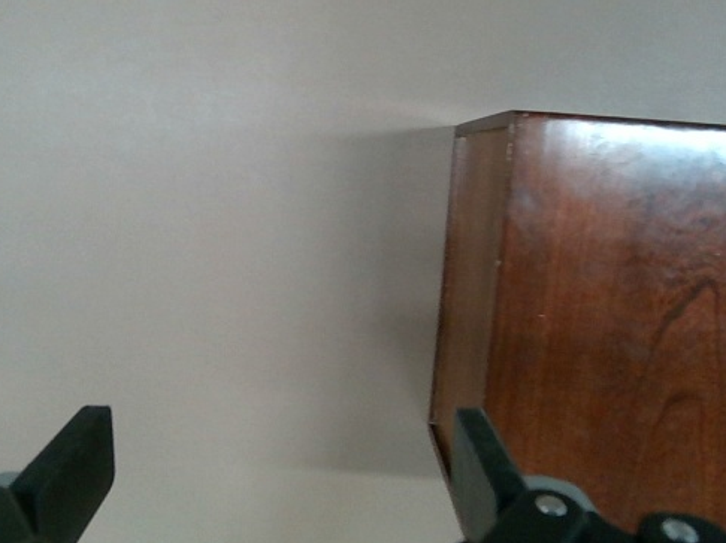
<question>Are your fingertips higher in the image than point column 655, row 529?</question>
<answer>yes</answer>
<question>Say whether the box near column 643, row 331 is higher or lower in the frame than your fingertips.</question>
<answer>higher</answer>
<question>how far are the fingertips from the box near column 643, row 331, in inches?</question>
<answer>14.6</answer>
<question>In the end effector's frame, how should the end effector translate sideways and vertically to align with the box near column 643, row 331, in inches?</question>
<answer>10.0 right / 1.8 down</answer>
